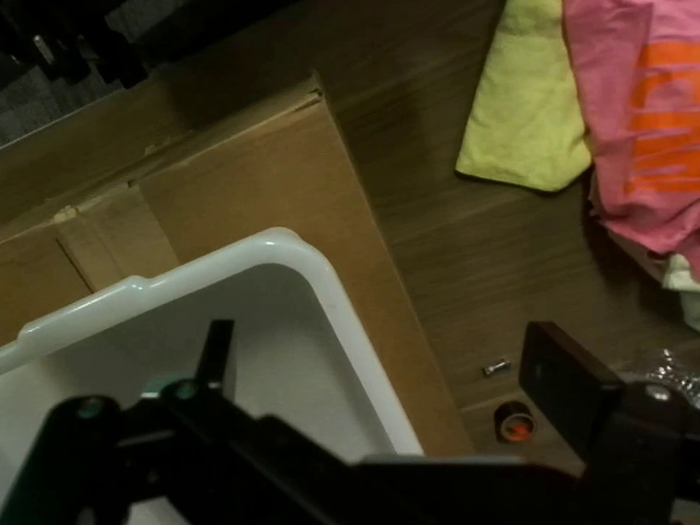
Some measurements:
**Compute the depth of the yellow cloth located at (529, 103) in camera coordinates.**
56.2 cm

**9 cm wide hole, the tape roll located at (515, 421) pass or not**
yes

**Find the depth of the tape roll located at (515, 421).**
71.4 cm

